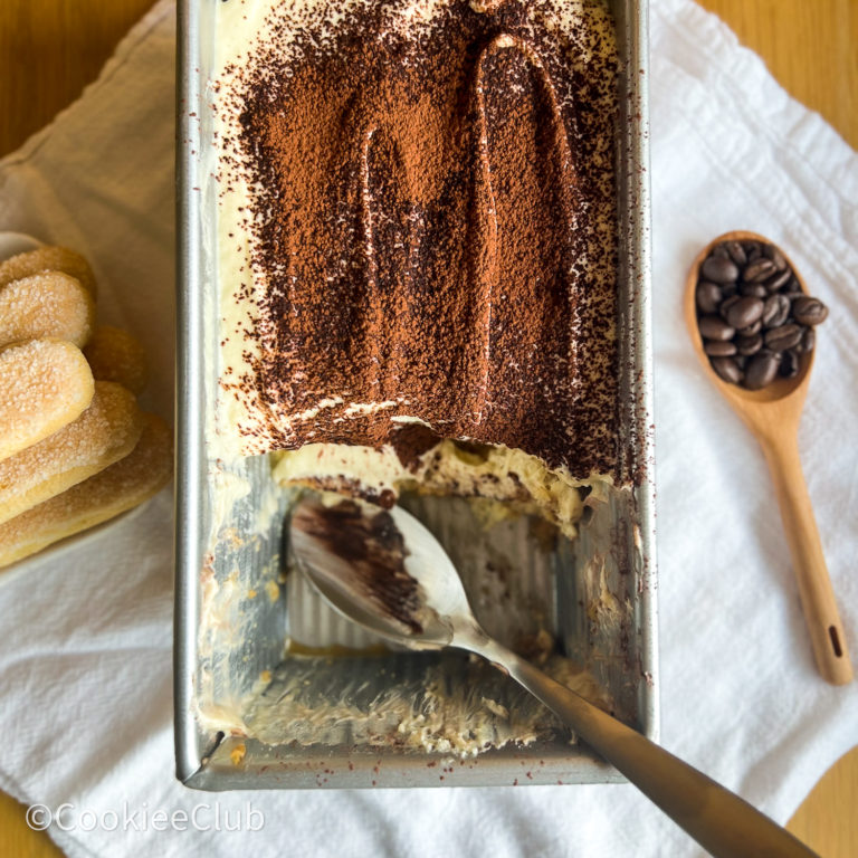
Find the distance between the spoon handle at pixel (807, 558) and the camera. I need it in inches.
The estimated depth of the spoon handle at pixel (807, 558) from the camera is 14.1 inches.
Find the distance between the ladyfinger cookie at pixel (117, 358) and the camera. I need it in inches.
The estimated depth of the ladyfinger cookie at pixel (117, 358) from the camera is 13.3 inches.
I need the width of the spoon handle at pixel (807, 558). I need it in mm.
The physical width of the spoon handle at pixel (807, 558) comes out to 9 millimetres.
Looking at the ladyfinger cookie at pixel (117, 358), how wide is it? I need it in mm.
The span of the ladyfinger cookie at pixel (117, 358) from edge to edge is 22 millimetres.
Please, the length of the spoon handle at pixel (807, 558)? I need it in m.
Based on the photo, the length of the spoon handle at pixel (807, 558) is estimated at 0.080 metres.
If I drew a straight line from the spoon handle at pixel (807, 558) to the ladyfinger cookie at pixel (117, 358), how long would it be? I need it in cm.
Measured point to point, the spoon handle at pixel (807, 558) and the ladyfinger cookie at pixel (117, 358) are 21.8 centimetres apart.
